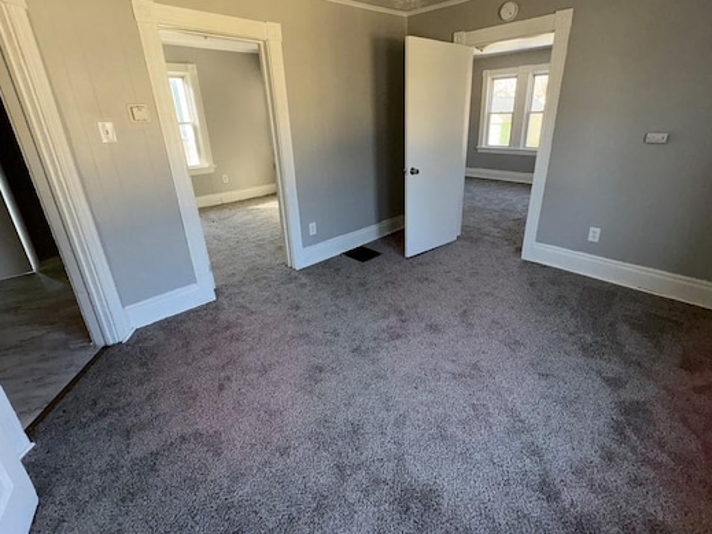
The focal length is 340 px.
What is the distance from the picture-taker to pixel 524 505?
1285mm

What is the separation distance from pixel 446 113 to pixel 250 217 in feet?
9.98

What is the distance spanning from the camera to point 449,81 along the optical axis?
296 cm

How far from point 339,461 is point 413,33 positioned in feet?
12.1

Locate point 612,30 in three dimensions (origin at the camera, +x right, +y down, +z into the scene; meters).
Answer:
(1.79, -1.64, 2.17)

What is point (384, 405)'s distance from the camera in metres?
1.76

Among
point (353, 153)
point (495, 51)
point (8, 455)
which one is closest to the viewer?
point (8, 455)

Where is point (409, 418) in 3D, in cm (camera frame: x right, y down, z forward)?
(26, 71, 168)

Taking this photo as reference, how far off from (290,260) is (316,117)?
1.30 m

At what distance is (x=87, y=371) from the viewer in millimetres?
2119

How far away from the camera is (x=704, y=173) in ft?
6.89

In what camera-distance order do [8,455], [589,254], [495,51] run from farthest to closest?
1. [495,51]
2. [589,254]
3. [8,455]

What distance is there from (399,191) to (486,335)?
7.23 feet

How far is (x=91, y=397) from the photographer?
75.8 inches

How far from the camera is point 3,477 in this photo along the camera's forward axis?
1253mm

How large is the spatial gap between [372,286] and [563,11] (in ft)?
8.23

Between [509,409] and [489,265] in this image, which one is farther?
[489,265]

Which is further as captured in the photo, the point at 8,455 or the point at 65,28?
the point at 65,28

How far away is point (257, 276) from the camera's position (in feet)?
10.4

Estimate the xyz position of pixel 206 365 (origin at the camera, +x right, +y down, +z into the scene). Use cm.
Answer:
(-86, 56, 210)

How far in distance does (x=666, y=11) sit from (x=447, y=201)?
2032 millimetres

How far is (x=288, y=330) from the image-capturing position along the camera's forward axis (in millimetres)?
2391
